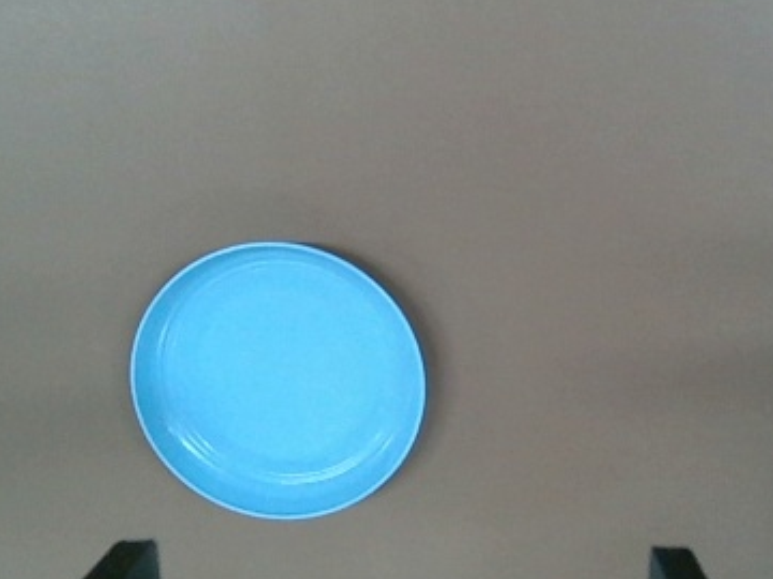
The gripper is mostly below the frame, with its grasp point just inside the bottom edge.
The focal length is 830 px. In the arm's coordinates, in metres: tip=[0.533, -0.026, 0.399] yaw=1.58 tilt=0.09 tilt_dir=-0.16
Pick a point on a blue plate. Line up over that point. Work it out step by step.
Blue plate: pixel (278, 363)
Where the gripper would land: (453, 233)
Gap right in the image ≈ -0.123 m
Gap up in the image ≈ -0.090 m
Image right, in the arm's axes = (cos(yaw), sin(yaw)) = (cos(1.58), sin(1.58)) = (-0.009, 1.000)
Image up, in the arm's axes = (-sin(yaw), cos(yaw)) = (-1.000, -0.009)
Move = gap right · image right + gap up · image up = -0.123 · (-0.009, 1.000) + (-0.090) · (-1.000, -0.009) = (0.091, -0.122) m
New position = tip + move = (0.533, -0.026) + (0.091, -0.122) = (0.624, -0.148) m
Length of the move = √(0.091² + (-0.122)²) = 0.152 m
Lined up before the move (within 0.02 m)? 0.152 ≥ 0.02, so no
